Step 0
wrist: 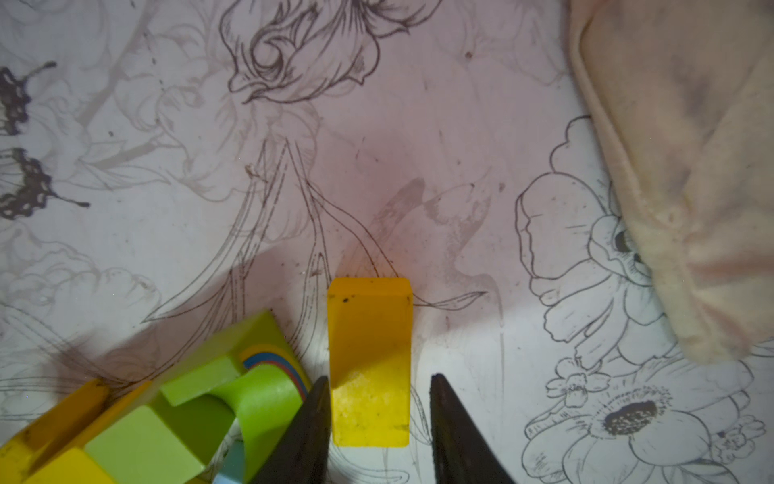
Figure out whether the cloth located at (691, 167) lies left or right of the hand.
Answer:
To line up with the cloth located at (691, 167), the gripper must shift right.
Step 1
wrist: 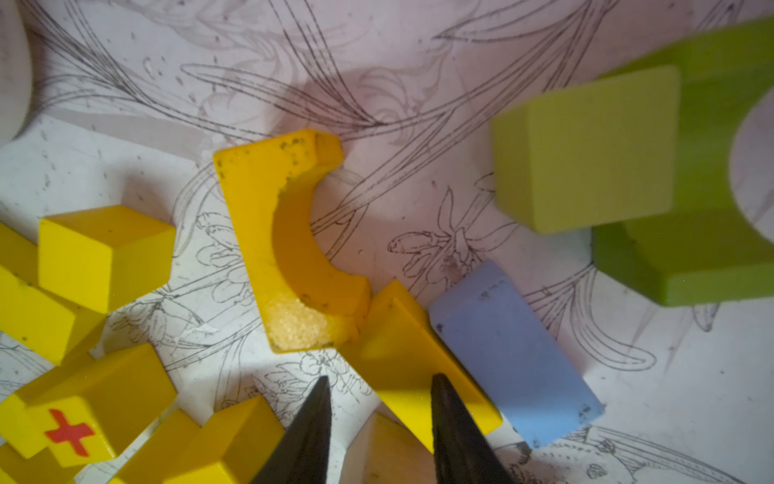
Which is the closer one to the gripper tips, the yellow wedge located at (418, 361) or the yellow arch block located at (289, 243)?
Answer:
Between the yellow wedge located at (418, 361) and the yellow arch block located at (289, 243), the end effector is closest to the yellow wedge.
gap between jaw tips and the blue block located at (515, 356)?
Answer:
Distance from the fingertips to the blue block located at (515, 356): 4.7 centimetres.
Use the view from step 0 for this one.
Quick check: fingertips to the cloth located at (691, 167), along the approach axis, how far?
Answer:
Counting only the direction the gripper points, the cloth located at (691, 167) is ahead of the jaw tips by 2.7 centimetres.
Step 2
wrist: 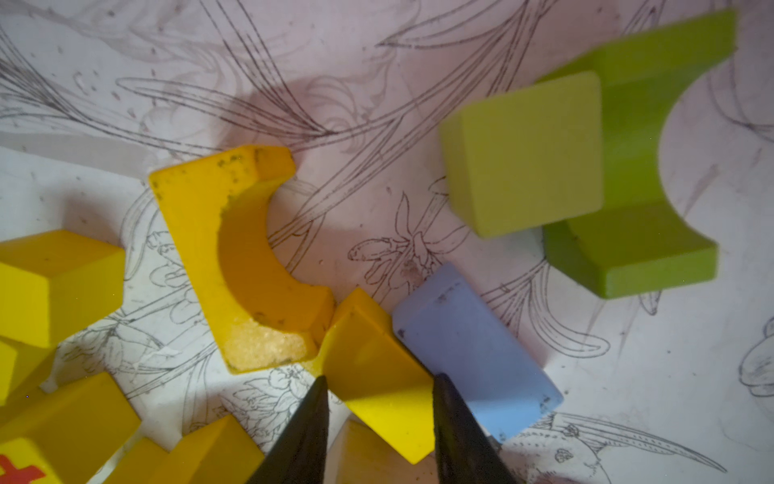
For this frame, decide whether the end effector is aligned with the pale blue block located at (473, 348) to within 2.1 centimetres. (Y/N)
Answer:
N.
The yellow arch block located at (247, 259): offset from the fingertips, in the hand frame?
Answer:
Using the gripper's own axes, the move from the fingertips to the yellow arch block located at (247, 259) is 4.2 centimetres left, 4.4 centimetres up and 1.0 centimetres forward.
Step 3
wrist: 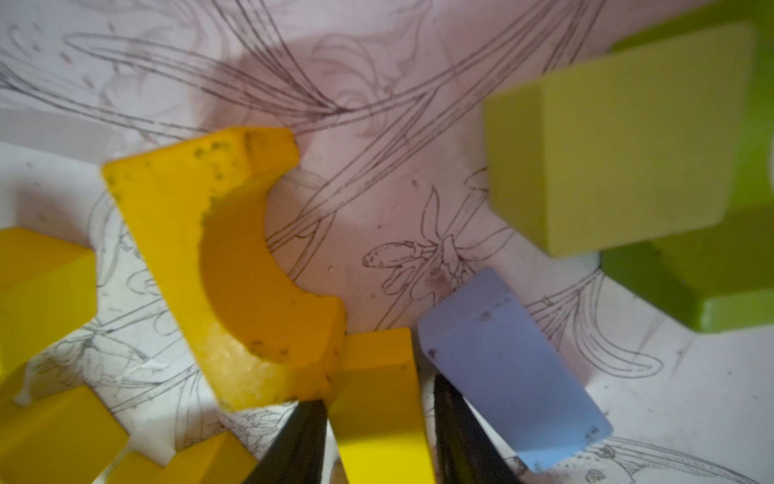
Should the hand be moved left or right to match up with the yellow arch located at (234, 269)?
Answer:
Relative to my fingers, the yellow arch located at (234, 269) is on my left.
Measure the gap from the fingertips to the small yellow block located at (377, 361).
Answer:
Measured at the fingertips, my distance to the small yellow block located at (377, 361) is 2.1 centimetres.
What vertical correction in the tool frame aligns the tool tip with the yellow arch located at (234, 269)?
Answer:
For the arm to point straight at the yellow arch located at (234, 269), its up/down shift in the gripper's own frame is 5.2 centimetres up.
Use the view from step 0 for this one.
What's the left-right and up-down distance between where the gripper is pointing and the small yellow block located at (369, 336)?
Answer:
The alignment correction needed for the small yellow block located at (369, 336) in the gripper frame is 0.4 centimetres left and 2.0 centimetres up.
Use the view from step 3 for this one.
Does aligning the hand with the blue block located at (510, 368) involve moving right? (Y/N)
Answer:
Y.
